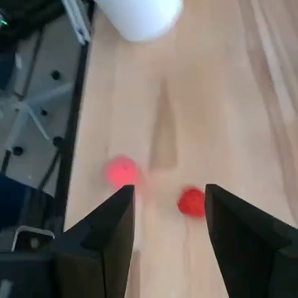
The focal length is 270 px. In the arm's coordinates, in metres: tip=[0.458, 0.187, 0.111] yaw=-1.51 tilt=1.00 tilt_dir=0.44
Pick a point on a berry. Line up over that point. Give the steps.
Berry: at (191, 201)
Spot straight below the gripper: (243, 244)
Gap right in the picture ≈ -0.029 m
Gap up in the picture ≈ 0.032 m
Picture right, in the arm's axes = (cos(yaw), sin(yaw)) = (cos(-1.51), sin(-1.51)) = (0.061, -0.998)
Picture up, in the arm's axes = (-sin(yaw), cos(yaw)) = (0.998, 0.061)
Move = gap right · picture right + gap up · picture up = -0.029 · (0.061, -0.998) + 0.032 · (0.998, 0.061) = (0.030, 0.031) m
Target = tip + move = (0.458, 0.187) + (0.030, 0.031) = (0.488, 0.218) m
Length of the move = √(0.030² + 0.031²) = 0.043 m
Lined up to begin with (within 0.02 m)? 0.043 ≥ 0.02, so no
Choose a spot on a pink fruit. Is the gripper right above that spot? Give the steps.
Pink fruit: at (122, 172)
Spot straight below the gripper: (243, 244)
Gap right in the picture ≈ -0.093 m
Gap up in the picture ≈ 0.071 m
Picture right, in the arm's axes = (cos(yaw), sin(yaw)) = (cos(-1.51), sin(-1.51)) = (0.061, -0.998)
Picture up, in the arm's axes = (-sin(yaw), cos(yaw)) = (0.998, 0.061)
Move = gap right · picture right + gap up · picture up = -0.093 · (0.061, -0.998) + 0.071 · (0.998, 0.061) = (0.065, 0.097) m
Target = tip + move = (0.458, 0.187) + (0.065, 0.097) = (0.523, 0.284) m
Length of the move = √(0.065² + 0.097²) = 0.117 m
Lined up (within 0.02 m)? 0.117 ≥ 0.02, so no
